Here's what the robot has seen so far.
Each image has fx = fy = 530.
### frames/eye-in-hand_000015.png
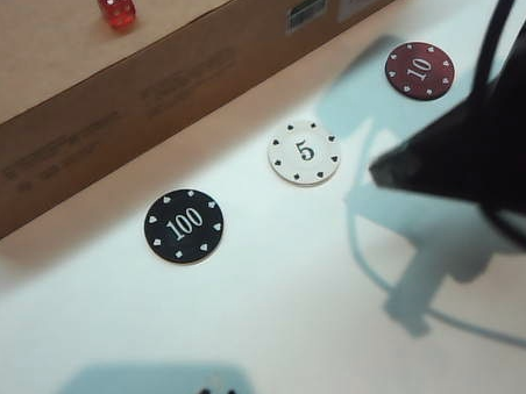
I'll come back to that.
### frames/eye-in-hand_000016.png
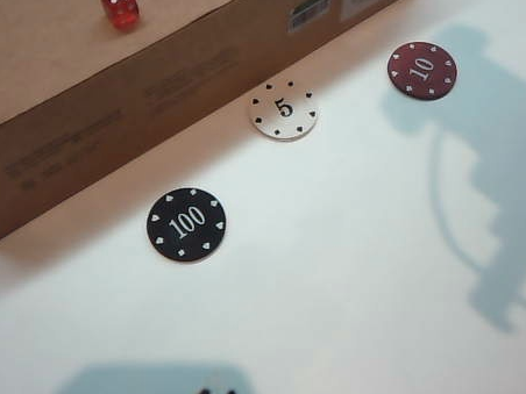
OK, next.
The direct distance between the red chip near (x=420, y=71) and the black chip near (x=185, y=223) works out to 6.2 in.
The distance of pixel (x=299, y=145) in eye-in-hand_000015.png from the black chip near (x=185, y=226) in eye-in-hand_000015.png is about 2.9 in.
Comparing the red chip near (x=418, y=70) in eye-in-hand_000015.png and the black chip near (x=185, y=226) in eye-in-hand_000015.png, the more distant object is the red chip.
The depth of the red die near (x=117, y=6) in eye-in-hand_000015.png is 8.6 in.
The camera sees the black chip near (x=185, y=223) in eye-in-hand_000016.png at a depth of 10.2 in.
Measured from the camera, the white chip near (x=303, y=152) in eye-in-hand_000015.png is 10.9 in away.
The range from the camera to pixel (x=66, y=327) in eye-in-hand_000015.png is 9.3 in.
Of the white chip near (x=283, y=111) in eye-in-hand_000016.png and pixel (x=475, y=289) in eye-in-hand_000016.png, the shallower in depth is pixel (x=475, y=289) in eye-in-hand_000016.png.
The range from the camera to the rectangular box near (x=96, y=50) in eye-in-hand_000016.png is 8.7 in.
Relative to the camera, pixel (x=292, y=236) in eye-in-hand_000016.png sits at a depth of 10.1 in.
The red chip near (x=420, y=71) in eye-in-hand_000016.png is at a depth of 11.8 in.
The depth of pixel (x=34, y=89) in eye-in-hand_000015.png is 8.3 in.
